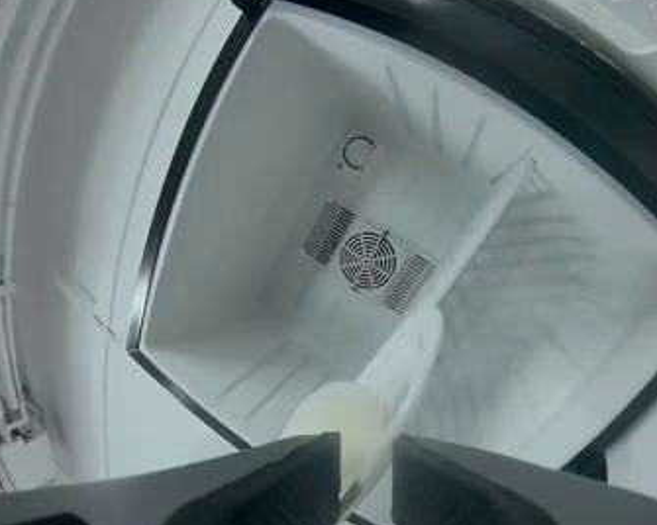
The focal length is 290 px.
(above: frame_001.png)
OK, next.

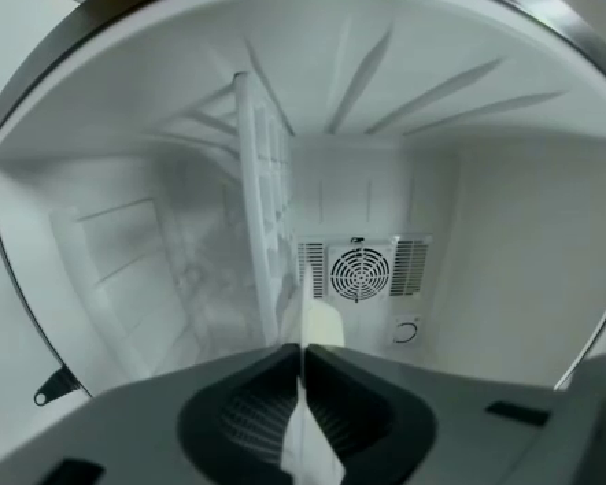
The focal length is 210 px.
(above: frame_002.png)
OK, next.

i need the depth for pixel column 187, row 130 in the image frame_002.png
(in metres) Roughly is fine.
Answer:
0.13 m
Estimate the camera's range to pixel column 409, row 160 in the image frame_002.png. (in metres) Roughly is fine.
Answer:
0.23 m
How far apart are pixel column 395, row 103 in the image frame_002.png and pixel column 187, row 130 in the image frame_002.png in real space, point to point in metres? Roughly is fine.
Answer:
0.14 m
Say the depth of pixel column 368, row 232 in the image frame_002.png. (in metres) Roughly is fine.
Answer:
0.26 m
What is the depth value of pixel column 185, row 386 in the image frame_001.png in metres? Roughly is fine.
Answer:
0.30 m
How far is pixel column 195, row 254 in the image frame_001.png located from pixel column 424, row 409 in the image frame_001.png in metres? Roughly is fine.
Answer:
0.39 m
